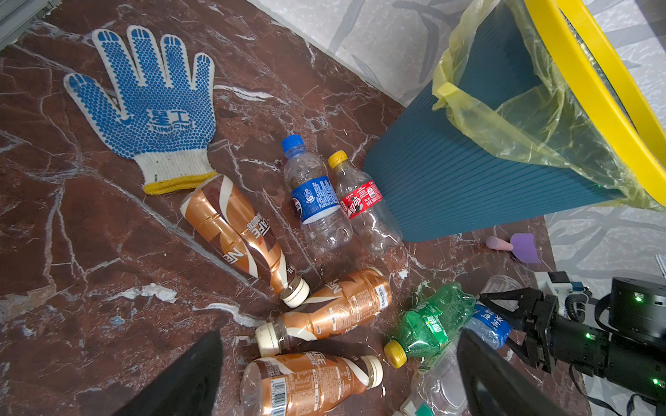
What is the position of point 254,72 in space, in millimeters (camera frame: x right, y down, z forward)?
(-128, -207, 407)

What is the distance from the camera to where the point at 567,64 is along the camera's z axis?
6.72 inches

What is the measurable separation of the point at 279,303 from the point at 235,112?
0.259m

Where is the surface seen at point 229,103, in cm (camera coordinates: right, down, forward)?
(-15.1, -14.3, 36.7)

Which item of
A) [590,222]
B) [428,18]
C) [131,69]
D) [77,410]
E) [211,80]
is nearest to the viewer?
[77,410]

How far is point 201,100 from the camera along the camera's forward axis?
13.36 inches

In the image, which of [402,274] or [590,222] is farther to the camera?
[590,222]

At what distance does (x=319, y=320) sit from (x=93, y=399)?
202 mm

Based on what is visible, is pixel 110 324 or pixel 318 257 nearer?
pixel 110 324

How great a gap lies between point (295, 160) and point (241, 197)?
0.098 meters

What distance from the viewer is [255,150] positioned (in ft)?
1.192

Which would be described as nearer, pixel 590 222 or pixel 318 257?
pixel 318 257

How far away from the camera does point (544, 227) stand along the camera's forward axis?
74.5 cm

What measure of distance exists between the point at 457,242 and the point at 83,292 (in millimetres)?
564

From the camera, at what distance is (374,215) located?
35.7 centimetres

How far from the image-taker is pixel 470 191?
0.289 meters

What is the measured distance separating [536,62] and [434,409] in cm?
36.6

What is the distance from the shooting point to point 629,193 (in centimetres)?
18.4

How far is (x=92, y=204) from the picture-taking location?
0.848 ft

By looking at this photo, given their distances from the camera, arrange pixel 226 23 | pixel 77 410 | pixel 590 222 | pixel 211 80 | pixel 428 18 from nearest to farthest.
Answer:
pixel 77 410 < pixel 211 80 < pixel 226 23 < pixel 428 18 < pixel 590 222

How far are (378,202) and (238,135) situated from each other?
0.220 m

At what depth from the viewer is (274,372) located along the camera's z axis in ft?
0.780

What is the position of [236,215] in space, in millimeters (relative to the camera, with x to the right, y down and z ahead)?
(-99, 7, 260)
